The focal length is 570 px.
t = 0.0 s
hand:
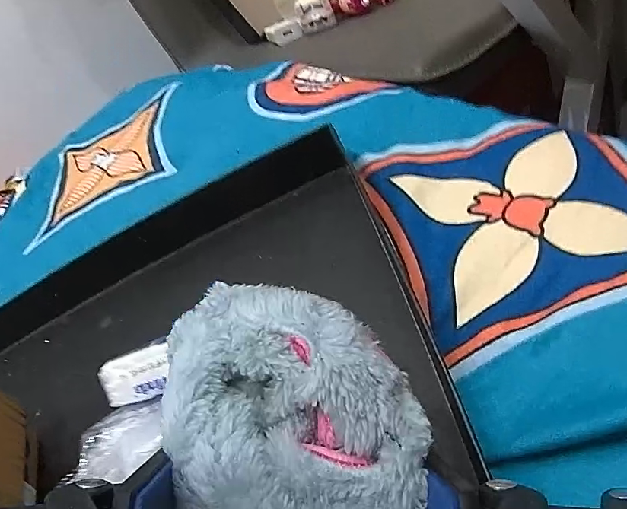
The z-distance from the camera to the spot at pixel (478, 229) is 0.265 m.
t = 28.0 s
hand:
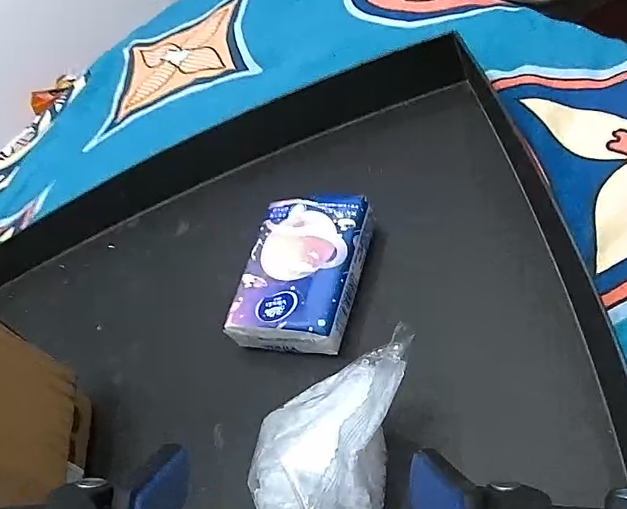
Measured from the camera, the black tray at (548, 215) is 0.200 m away.
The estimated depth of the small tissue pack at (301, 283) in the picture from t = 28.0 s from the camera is 0.225 m.
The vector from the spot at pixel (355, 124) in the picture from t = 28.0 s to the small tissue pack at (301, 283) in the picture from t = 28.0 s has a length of 0.117 m.
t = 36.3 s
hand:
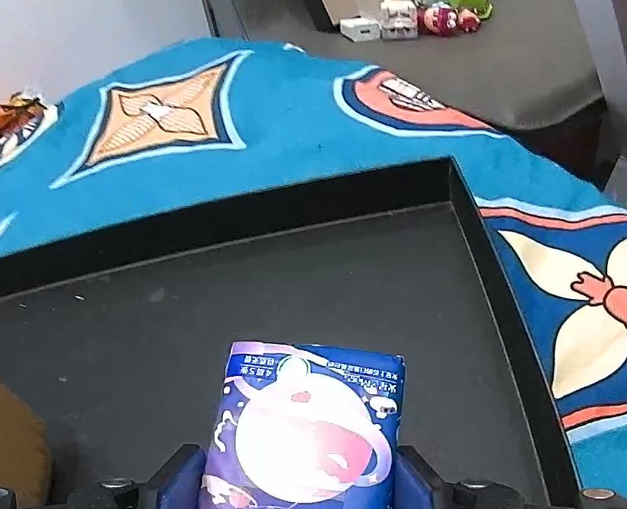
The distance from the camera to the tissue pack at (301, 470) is 0.117 m.
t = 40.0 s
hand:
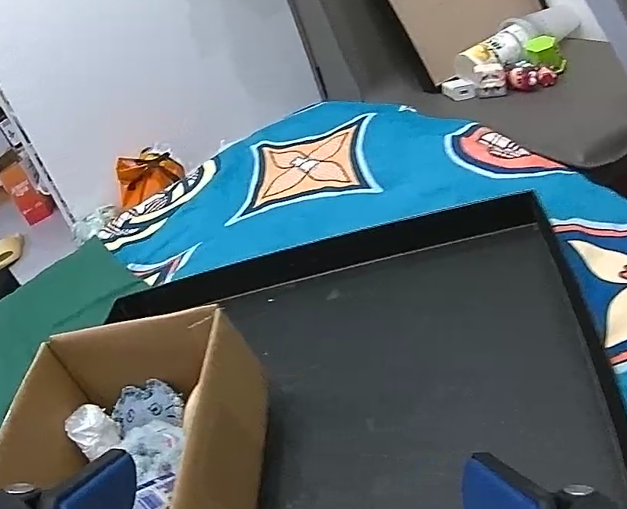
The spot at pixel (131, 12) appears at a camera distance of 1.439 m.
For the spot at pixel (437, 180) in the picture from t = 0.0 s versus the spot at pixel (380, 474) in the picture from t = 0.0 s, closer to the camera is the spot at pixel (380, 474) in the picture from t = 0.0 s.
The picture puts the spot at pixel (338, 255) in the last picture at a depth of 0.470 m.
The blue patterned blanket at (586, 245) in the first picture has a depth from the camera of 0.233 m.
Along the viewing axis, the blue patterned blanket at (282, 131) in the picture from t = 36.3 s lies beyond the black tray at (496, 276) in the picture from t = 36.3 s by 0.178 m.
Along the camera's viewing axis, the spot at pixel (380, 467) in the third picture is 0.117 m out.
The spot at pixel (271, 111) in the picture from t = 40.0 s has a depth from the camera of 1.756 m.
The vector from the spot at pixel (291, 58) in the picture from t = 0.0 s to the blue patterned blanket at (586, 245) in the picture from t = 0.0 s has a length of 0.458 m.
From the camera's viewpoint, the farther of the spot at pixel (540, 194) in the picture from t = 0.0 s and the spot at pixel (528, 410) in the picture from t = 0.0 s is the spot at pixel (540, 194) in the picture from t = 0.0 s.
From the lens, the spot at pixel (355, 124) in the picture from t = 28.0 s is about 0.303 m away.
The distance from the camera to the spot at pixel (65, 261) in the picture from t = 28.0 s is 0.352 m.
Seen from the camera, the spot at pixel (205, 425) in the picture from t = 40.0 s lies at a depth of 0.273 m.
